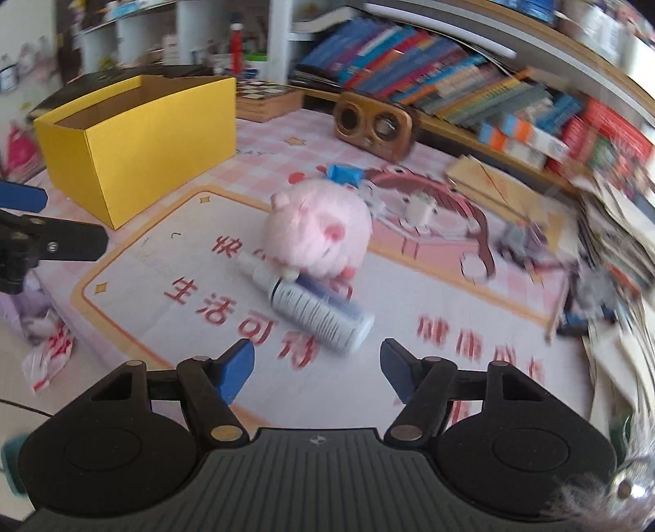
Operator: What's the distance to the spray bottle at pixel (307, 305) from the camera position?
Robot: 0.206m.
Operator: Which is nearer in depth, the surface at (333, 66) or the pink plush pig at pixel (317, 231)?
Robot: The pink plush pig at pixel (317, 231).
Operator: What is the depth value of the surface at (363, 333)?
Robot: 0.197m.
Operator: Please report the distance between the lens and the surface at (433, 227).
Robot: 0.334m.
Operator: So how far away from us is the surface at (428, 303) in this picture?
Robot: 0.255m.
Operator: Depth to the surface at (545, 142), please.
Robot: 0.423m.
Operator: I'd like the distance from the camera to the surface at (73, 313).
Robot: 0.203m.
